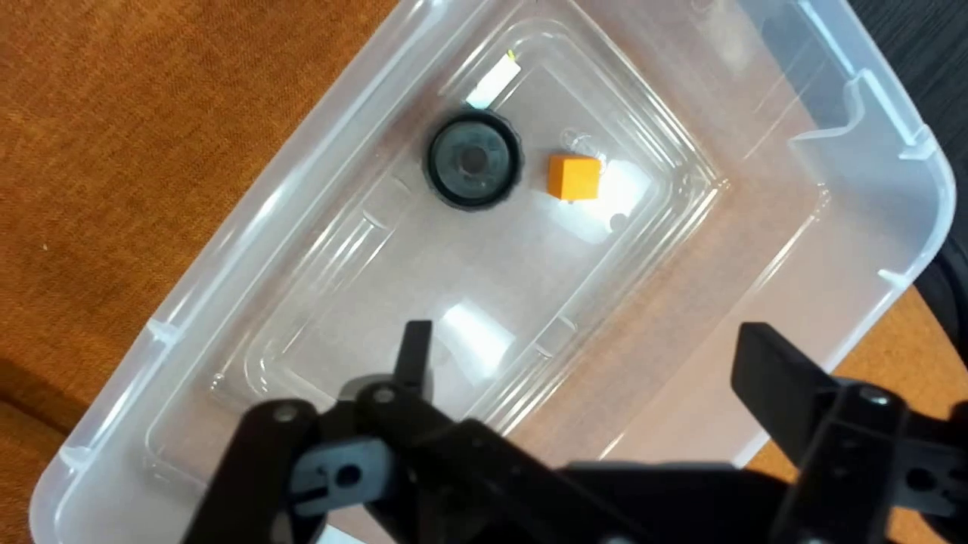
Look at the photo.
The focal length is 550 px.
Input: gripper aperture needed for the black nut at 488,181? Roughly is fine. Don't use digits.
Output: six centimetres
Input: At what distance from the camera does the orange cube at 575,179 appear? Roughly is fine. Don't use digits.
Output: thirty-four centimetres
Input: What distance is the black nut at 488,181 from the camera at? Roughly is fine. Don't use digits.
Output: thirty-four centimetres
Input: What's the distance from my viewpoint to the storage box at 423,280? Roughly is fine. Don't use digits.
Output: thirty-seven centimetres
